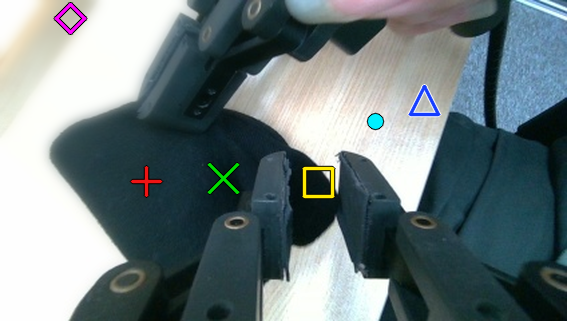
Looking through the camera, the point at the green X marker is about 11.1 cm away.
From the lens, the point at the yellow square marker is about 9.9 cm away.
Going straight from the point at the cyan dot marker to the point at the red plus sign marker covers 11.3 cm.
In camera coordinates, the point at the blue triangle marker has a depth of 15.7 cm.
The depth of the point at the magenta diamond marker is 15.6 cm.
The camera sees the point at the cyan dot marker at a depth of 15.3 cm.
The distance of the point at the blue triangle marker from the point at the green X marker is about 11.6 cm.
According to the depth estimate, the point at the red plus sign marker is 11.4 cm from the camera.
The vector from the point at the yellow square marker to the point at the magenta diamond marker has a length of 16.4 cm.
